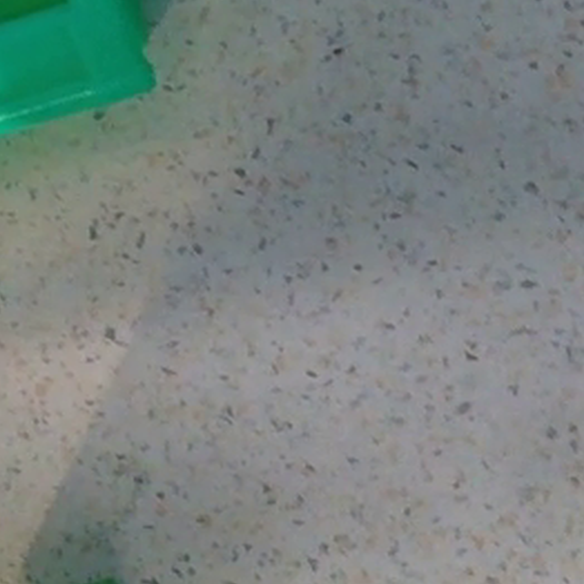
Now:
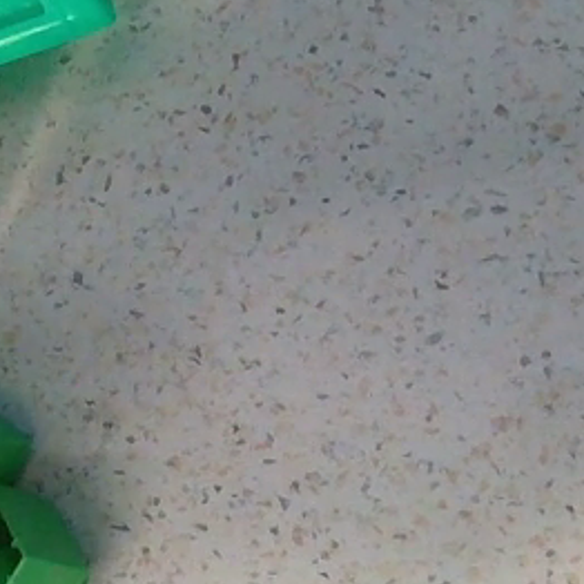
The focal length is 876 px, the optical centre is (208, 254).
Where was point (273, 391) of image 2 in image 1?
[303, 452]
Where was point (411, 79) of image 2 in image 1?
[443, 152]
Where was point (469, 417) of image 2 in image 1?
[496, 487]
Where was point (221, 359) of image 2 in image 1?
[253, 420]
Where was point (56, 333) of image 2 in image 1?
[88, 386]
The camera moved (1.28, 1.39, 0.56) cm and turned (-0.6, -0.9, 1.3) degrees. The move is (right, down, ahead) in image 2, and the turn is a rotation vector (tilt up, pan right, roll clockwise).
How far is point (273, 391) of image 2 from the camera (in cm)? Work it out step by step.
In image 1: (303, 452)
Lens distortion: small
With the camera's turn undone = (303, 452) rotated by (0.6, 0.9, -1.3) degrees = (321, 440)
Parallax in y = 440 - 391 = 49 px
Pixels from centre = 440 - 254 = 186 px
Depth = (focal length · move down - pixels from centre · move ahead) / parallax = (876 · 1.39 - 186 · 0.56) / 49 = (1217.64 - 104.16) / 49 = 1113.48 / 49 = 22.7 cm
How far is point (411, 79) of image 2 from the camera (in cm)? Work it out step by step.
In image 1: (443, 152)
Lens distortion: small
With the camera's turn undone = (443, 152) rotated by (0.6, 0.9, -1.3) degrees = (456, 137)
Parallax in y = 137 - 79 = 58 px
Pixels from centre = 137 - 254 = -117 px
Depth = (focal length · move down - pixels from centre · move ahead) / parallax = (876 · 1.39 - (-117) · 0.56) / 58 = (1217.64 - (-65.52)) / 58 = 1283.16 / 58 = 22.1 cm
